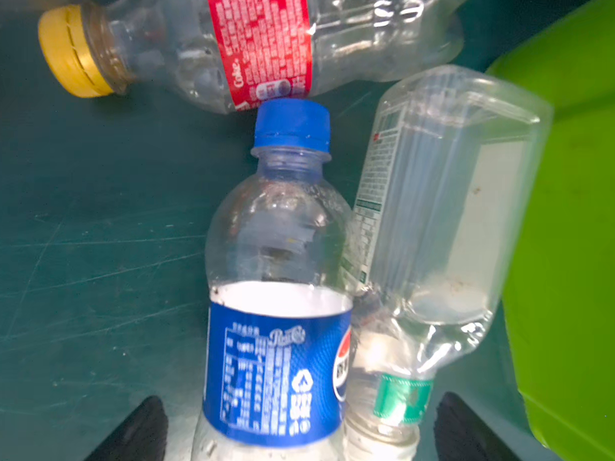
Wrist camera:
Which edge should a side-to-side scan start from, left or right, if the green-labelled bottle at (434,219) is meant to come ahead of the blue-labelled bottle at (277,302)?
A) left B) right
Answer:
B)
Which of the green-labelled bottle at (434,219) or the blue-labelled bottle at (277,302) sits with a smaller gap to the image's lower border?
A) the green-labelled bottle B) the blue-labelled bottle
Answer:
B)
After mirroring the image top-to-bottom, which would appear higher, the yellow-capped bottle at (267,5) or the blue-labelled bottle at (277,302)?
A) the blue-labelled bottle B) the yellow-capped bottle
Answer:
A)
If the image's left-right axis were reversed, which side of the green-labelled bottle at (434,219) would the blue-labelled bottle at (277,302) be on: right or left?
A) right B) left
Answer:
A)
